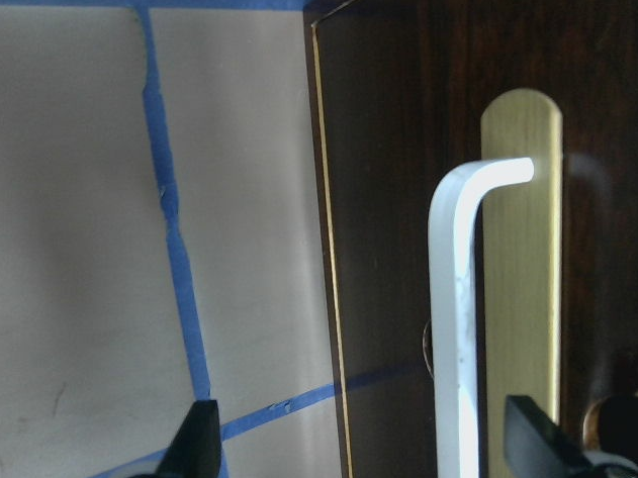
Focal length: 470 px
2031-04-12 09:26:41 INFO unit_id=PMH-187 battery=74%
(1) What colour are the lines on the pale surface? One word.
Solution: Blue
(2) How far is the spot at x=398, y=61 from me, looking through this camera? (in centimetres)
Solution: 20.8 centimeters
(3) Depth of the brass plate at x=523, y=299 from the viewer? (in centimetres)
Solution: 15.7 centimeters
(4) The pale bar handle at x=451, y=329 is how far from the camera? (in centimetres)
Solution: 15.8 centimeters
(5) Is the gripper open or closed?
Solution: The gripper is open.
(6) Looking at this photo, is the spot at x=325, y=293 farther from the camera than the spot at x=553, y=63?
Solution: Yes
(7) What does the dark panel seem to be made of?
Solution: Dark, polished wood
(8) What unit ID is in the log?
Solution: The unit ID in the log is PMH-187.
